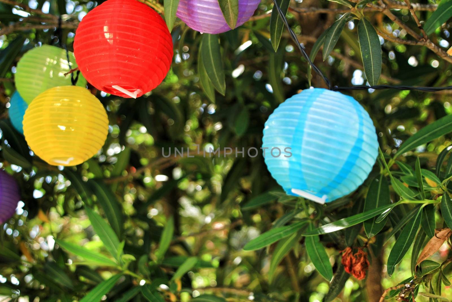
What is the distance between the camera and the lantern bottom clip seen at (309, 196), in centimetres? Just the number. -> 59.5
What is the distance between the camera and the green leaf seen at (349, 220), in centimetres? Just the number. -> 61.7
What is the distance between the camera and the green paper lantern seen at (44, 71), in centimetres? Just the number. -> 72.0
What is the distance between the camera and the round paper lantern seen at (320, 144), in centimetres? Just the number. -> 56.4
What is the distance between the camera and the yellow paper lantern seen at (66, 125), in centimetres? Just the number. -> 64.9
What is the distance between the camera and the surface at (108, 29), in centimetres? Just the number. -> 59.1
